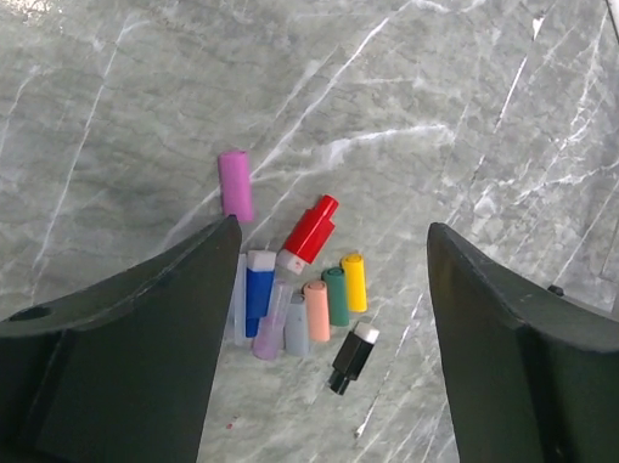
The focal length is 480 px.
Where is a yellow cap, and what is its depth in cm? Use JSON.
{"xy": [352, 263], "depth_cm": 25.6}
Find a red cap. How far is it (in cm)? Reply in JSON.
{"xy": [309, 235], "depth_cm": 23.1}
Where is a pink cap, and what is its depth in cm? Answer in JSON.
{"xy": [234, 162], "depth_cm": 20.4}
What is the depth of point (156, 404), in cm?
8.9
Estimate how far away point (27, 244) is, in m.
0.169
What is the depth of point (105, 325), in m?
0.070
